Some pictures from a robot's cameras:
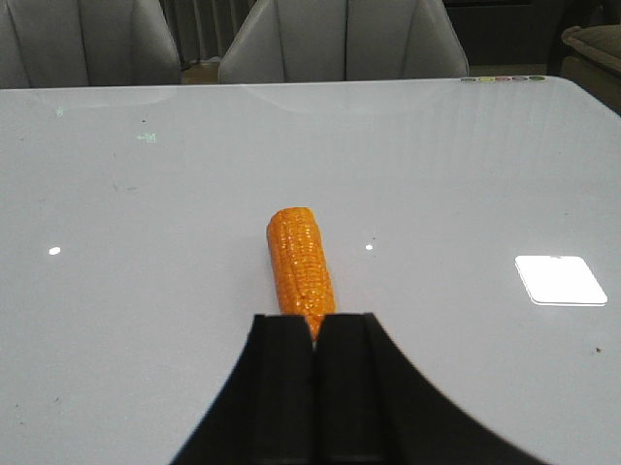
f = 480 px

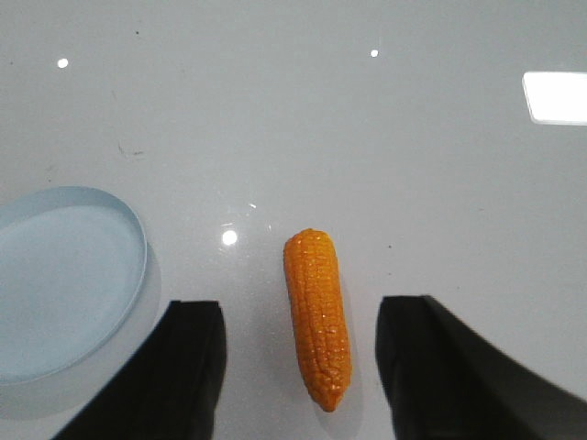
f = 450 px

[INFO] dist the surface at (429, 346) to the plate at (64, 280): 38.6cm
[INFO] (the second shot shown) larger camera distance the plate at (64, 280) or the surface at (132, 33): the surface at (132, 33)
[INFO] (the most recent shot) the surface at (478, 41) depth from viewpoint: 54.4cm
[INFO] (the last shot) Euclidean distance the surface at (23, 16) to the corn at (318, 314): 61.0cm
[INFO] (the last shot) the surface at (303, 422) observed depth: 32.8cm
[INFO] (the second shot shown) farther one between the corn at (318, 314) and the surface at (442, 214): the surface at (442, 214)
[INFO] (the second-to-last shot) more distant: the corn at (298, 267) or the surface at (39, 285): the surface at (39, 285)
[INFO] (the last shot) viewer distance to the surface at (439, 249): 39.5cm
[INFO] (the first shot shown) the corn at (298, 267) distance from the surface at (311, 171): 23.4cm
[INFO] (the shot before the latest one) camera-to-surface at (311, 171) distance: 55.1cm
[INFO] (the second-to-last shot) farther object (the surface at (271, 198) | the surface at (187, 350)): the surface at (271, 198)
